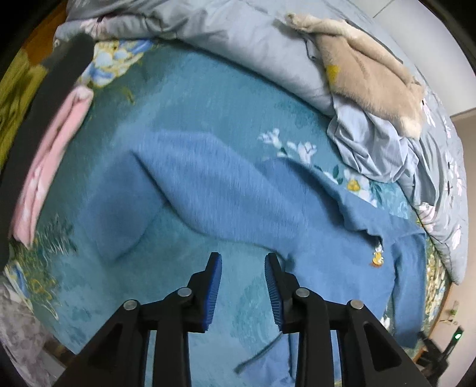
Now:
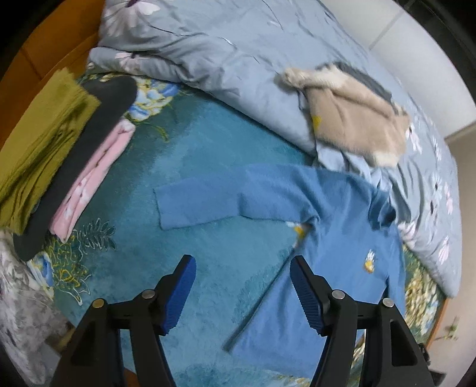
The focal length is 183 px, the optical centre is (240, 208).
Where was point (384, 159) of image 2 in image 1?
[411, 127]
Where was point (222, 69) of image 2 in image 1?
[205, 12]
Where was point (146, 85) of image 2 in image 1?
[114, 47]
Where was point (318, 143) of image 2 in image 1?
[336, 100]
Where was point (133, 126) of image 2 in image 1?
[90, 92]
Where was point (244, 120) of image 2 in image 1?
[235, 70]
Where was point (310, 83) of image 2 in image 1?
[321, 28]
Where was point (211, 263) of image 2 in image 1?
[197, 266]
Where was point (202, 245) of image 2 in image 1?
[182, 241]
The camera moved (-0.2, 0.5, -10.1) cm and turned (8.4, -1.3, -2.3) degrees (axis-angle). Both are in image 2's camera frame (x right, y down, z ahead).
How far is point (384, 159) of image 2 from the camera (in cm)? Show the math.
Match in image 1: (411, 127)
Lens distortion: too large to triangulate
Estimated depth ≈ 31.0 cm
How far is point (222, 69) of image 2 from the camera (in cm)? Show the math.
Match in image 1: (205, 12)
Lens distortion: too large to triangulate
Estimated depth ≈ 29.6 cm
